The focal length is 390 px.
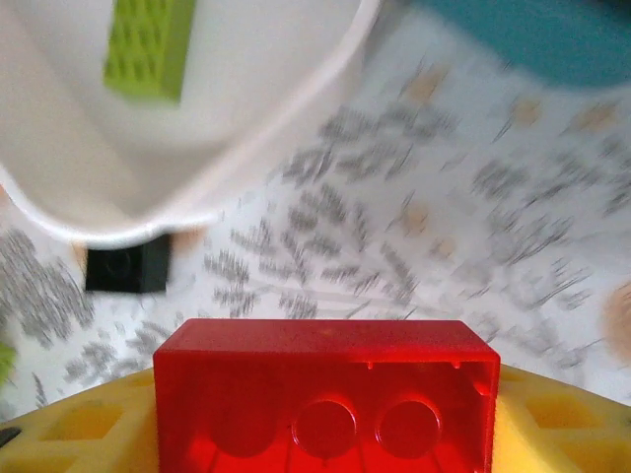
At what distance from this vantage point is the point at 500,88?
175 millimetres

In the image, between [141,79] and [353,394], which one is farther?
[141,79]

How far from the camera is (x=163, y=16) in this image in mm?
182

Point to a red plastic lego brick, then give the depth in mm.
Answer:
[330, 394], 68 mm

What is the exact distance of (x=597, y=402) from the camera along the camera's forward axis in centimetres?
6.8

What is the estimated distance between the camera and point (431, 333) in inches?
3.04

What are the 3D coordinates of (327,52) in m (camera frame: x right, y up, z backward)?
(0.005, 0.089, -0.186)

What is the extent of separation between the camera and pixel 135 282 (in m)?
0.175

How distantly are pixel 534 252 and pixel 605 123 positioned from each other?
2.53 inches

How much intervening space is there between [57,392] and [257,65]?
0.203 metres

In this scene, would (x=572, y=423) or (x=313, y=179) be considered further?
(x=313, y=179)

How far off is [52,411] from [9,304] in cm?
19.2

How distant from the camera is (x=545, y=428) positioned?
62mm

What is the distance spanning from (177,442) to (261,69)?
0.572 ft

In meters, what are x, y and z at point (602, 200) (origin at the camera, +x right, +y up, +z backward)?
(0.123, 0.015, -0.165)

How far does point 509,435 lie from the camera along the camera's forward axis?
0.219 feet

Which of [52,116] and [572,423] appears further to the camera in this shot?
[52,116]

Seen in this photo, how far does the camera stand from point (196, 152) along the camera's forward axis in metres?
0.197
